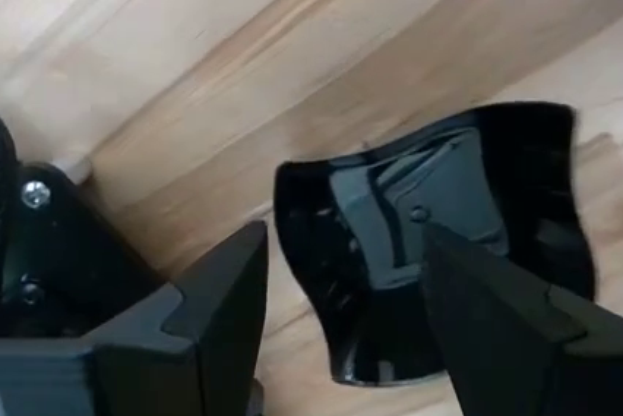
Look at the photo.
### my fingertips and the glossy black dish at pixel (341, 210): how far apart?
5.1cm

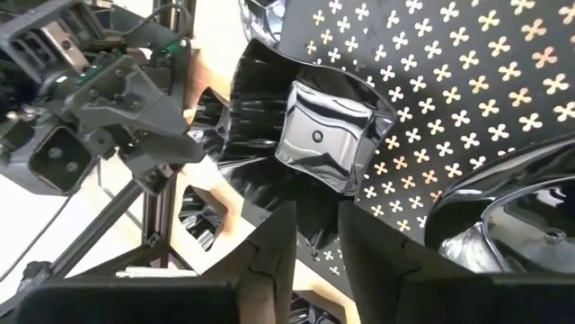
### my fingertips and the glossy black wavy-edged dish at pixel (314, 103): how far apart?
7.3cm

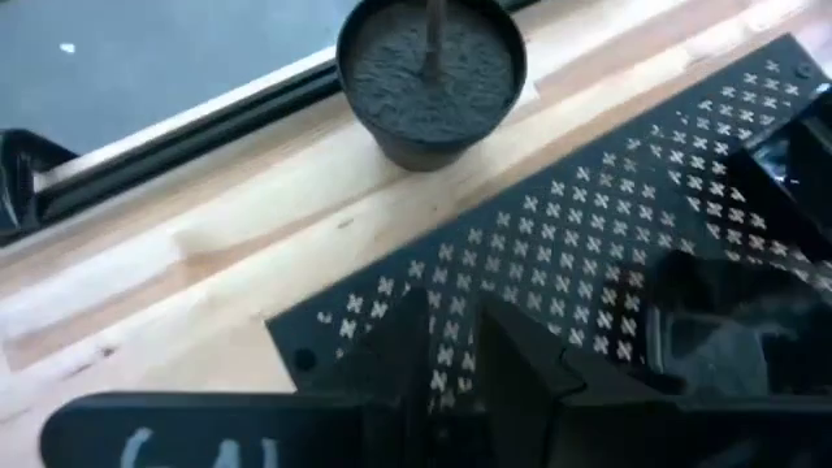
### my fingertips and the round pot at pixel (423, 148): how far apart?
17.3cm

